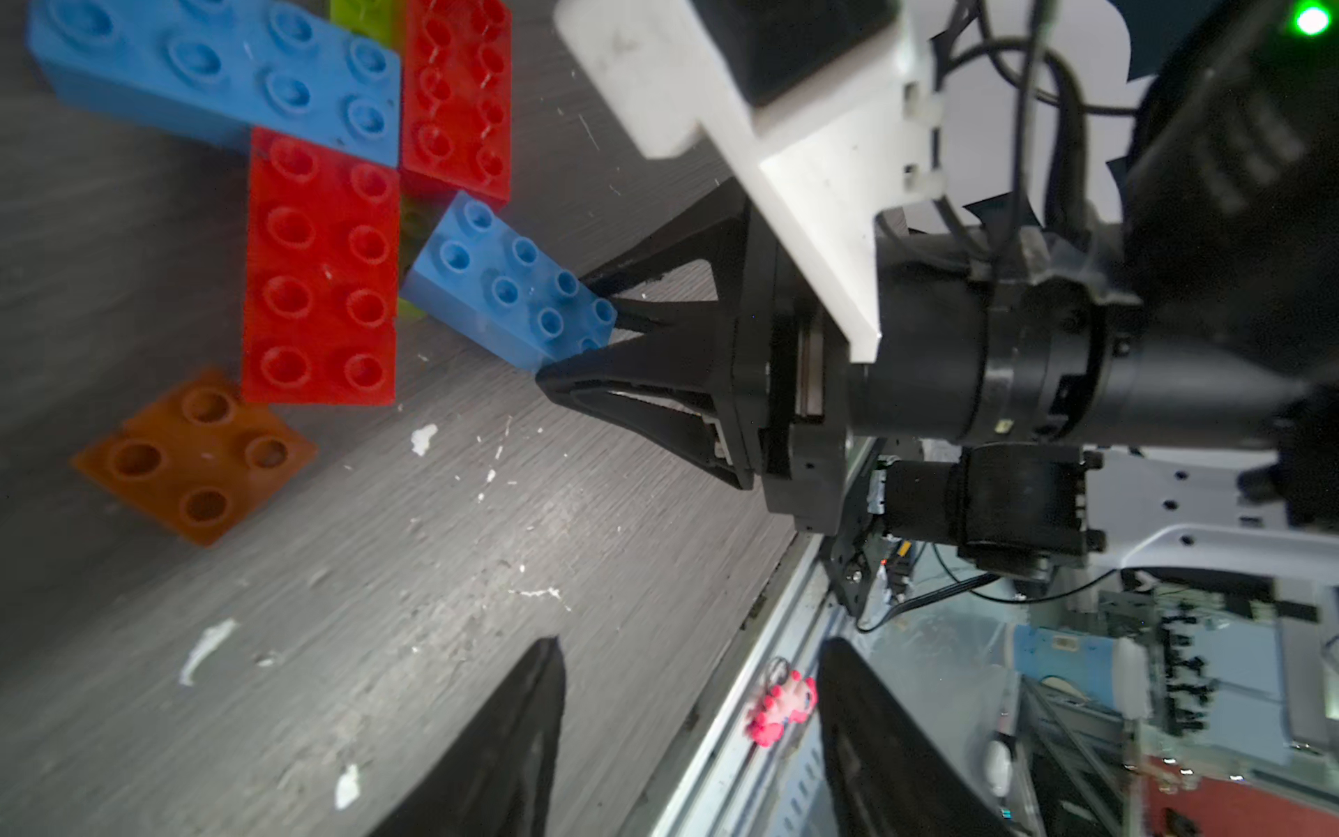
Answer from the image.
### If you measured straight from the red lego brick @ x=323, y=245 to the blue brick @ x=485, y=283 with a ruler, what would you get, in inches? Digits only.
1.6

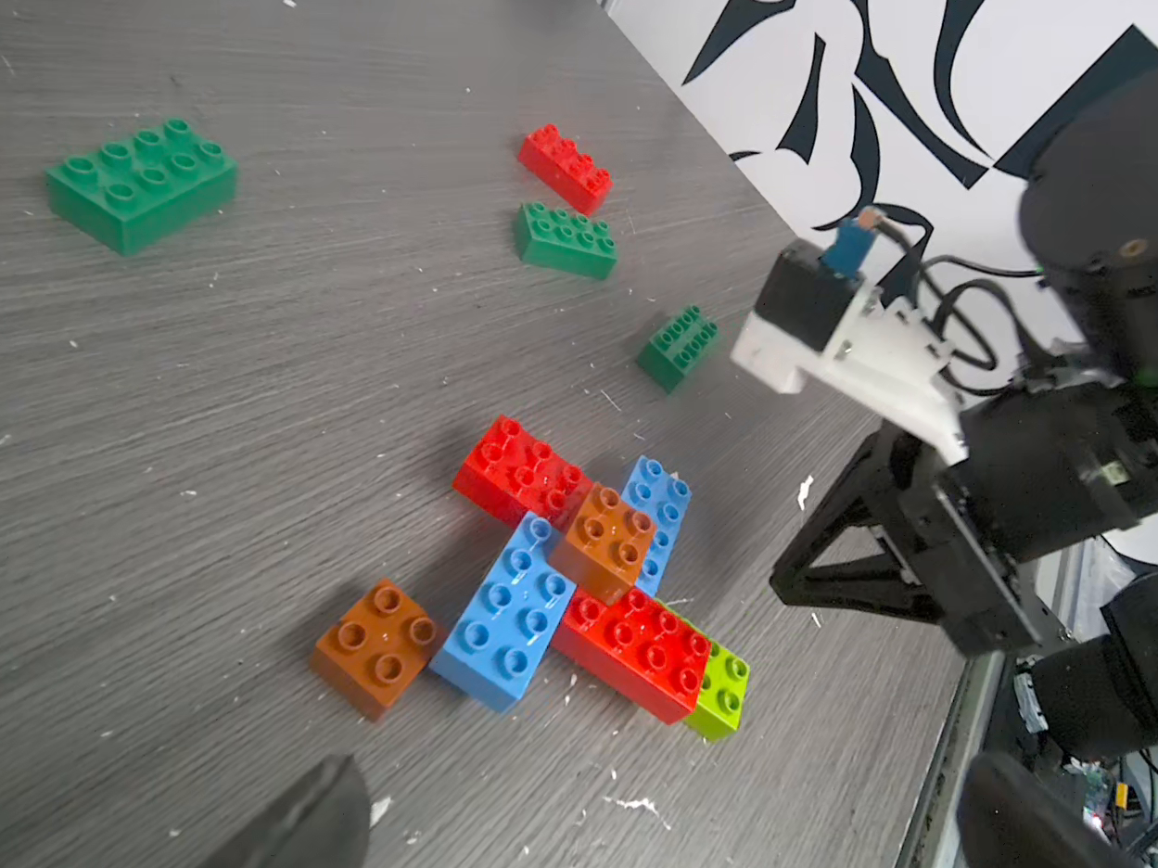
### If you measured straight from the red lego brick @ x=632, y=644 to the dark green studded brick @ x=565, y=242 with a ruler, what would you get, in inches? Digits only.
10.1

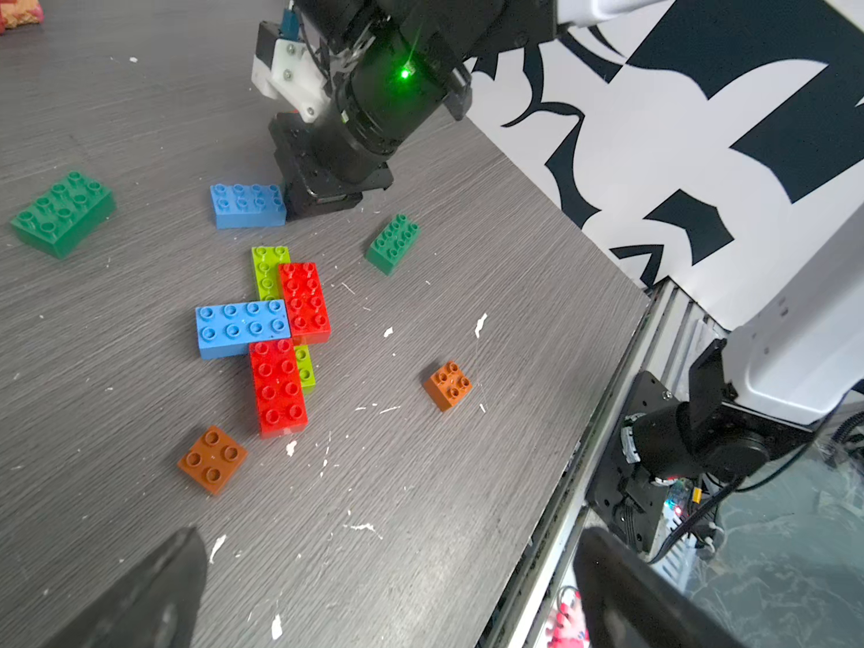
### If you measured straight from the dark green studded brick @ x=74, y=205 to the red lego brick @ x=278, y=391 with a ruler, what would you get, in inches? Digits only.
8.4

